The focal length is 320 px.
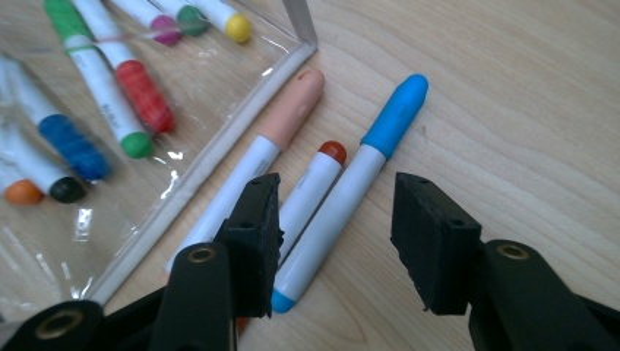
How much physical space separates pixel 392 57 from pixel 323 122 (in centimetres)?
5.4

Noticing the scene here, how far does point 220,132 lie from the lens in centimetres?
17.3

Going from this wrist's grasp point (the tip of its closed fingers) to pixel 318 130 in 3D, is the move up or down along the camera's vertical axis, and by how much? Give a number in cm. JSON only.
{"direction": "up", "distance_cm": 3.1}

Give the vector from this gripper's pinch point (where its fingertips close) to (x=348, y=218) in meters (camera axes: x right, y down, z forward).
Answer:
(0.010, 0.014, 0.041)

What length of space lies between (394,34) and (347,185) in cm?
9.7

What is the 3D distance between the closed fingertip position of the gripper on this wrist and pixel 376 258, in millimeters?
60

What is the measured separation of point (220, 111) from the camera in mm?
184

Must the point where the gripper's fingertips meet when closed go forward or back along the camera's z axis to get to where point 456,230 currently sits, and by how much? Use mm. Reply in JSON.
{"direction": "back", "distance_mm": 43}

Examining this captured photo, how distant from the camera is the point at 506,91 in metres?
0.168

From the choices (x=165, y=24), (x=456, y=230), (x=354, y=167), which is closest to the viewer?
(x=456, y=230)

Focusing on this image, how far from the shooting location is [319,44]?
0.187 metres

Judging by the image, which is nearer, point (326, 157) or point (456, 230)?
point (456, 230)

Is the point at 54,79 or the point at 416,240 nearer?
the point at 416,240

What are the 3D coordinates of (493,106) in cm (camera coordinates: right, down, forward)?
(9.7, -3.7, 16.7)

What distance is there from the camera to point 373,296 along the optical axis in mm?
152

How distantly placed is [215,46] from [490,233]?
0.185m

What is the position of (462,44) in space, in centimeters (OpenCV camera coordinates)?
(8.6, -7.3, 17.7)

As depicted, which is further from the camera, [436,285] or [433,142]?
[433,142]

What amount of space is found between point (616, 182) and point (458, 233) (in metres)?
0.140

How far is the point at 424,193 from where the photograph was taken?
8.6 centimetres

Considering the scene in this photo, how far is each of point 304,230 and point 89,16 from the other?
18.8 cm

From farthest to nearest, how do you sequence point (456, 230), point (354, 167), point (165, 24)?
point (165, 24) → point (354, 167) → point (456, 230)

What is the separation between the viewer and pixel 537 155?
6.23 inches

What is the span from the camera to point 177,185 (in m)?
0.168

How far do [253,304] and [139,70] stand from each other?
161 mm

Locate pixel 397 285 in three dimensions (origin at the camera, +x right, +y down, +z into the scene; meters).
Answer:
(0.042, 0.053, 0.152)

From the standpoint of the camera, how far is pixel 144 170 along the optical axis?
0.592ft
